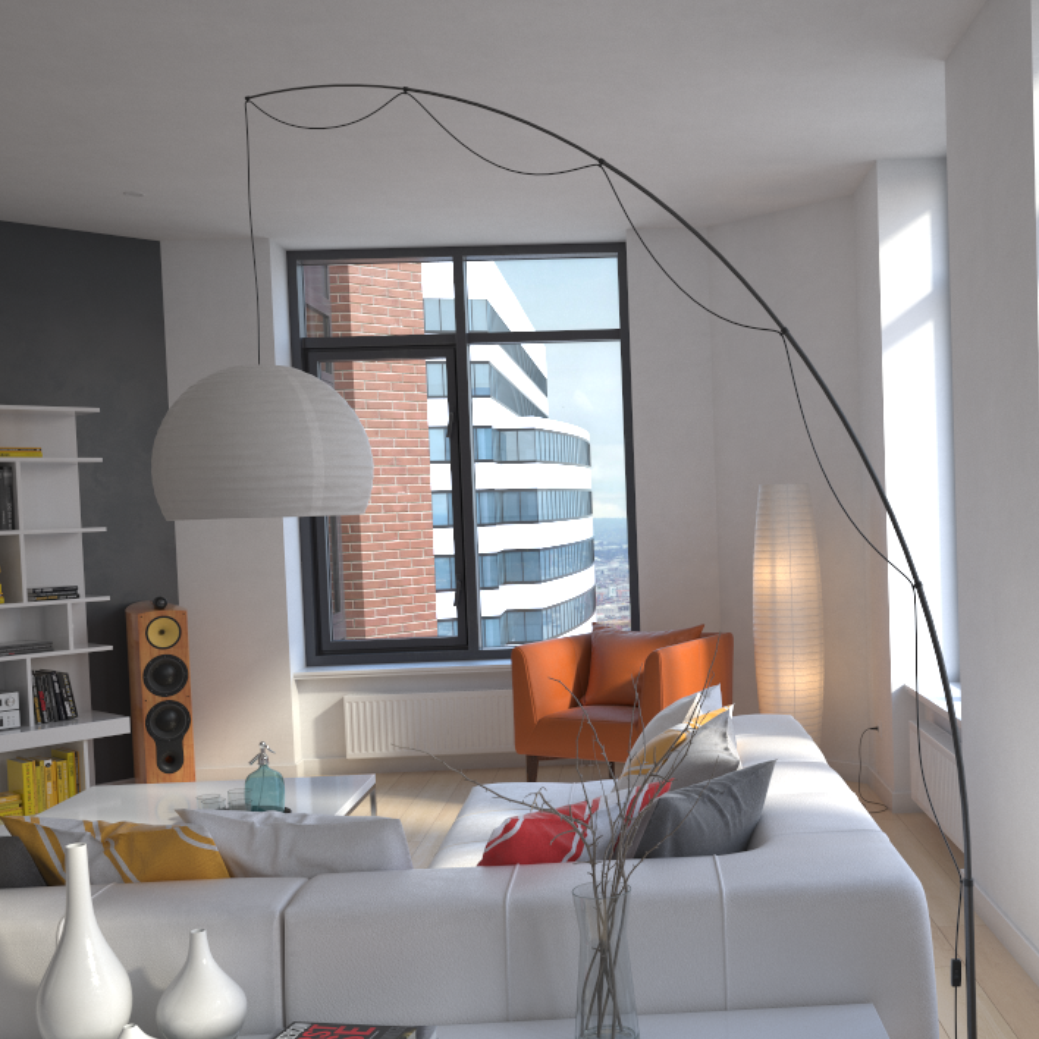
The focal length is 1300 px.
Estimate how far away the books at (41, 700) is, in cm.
644.5
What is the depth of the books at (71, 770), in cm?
650.7
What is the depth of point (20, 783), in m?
6.304
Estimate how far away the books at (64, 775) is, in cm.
648.1
